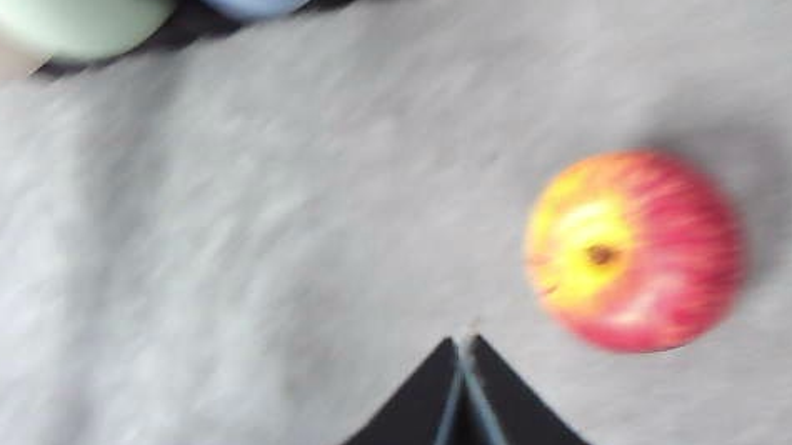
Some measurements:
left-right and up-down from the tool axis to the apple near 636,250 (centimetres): right 5.6 and down 2.9
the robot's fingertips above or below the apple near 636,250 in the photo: below
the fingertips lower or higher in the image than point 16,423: higher
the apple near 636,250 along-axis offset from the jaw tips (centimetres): 11.0
